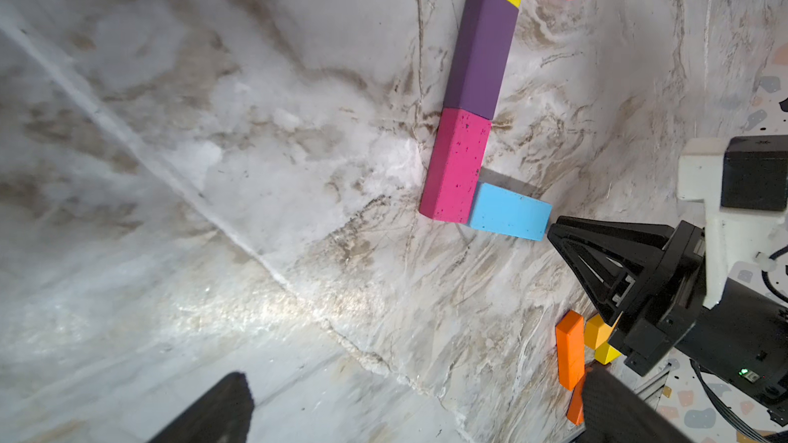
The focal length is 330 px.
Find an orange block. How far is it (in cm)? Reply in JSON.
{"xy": [569, 331], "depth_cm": 33.5}
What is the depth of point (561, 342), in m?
0.35
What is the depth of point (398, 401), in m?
0.23
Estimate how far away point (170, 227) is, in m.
0.13
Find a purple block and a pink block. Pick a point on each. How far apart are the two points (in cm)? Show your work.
Purple block: at (490, 15), depth ≈ 18.2 cm
Pink block: at (453, 166), depth ≈ 19.1 cm
Difference in the image plane ≈ 7.9 cm
Depth difference = 19.1 − 18.2 = 0.9 cm
Straight-line distance = √(difference in the image plane² + depth difference²) = √(7.9² + 0.9²) = 8.0 cm
